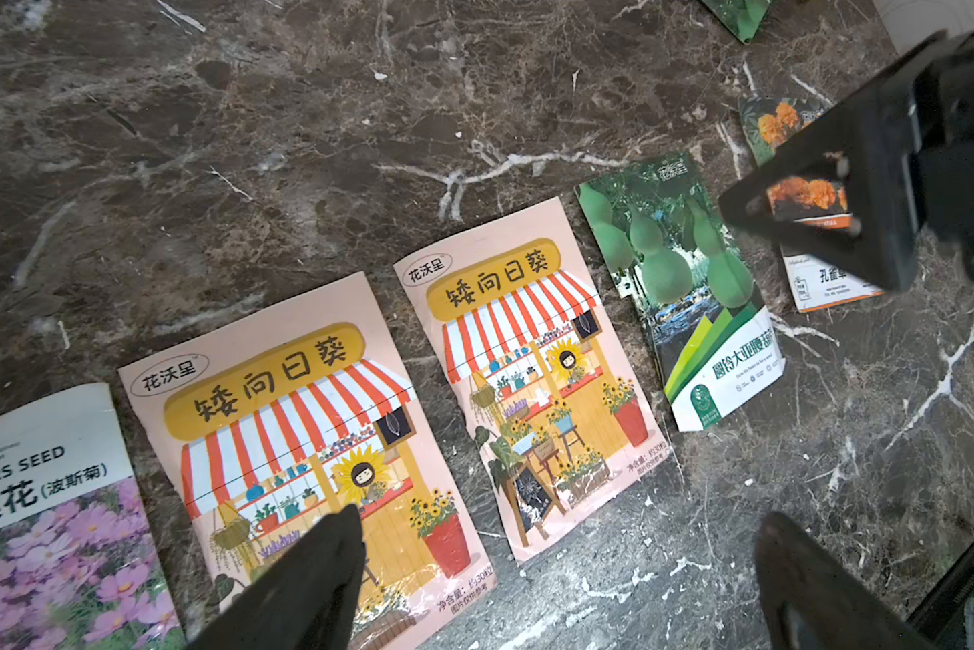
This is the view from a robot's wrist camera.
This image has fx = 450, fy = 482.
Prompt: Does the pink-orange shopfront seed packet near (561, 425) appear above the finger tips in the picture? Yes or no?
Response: Yes

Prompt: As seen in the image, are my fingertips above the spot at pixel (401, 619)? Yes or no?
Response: Yes

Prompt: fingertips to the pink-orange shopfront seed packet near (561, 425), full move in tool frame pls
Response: Right 5 millimetres, down 103 millimetres and forward 141 millimetres

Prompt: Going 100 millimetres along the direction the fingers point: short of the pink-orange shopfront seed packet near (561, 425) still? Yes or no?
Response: Yes

